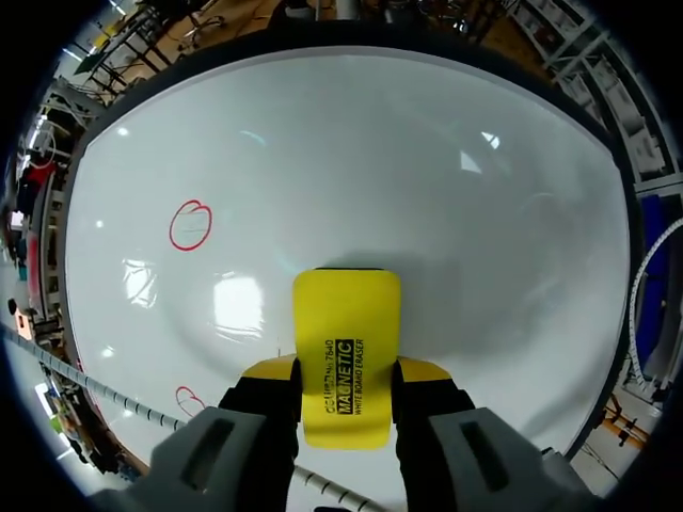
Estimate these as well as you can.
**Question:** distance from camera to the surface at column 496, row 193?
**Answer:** approx. 12.0 cm

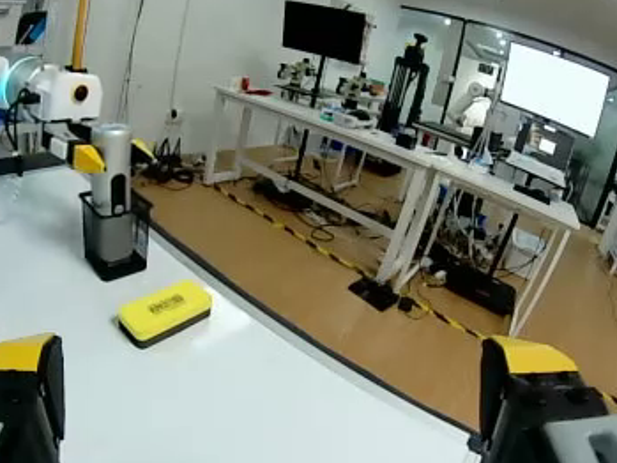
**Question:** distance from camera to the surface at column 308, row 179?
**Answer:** approx. 321.2 cm

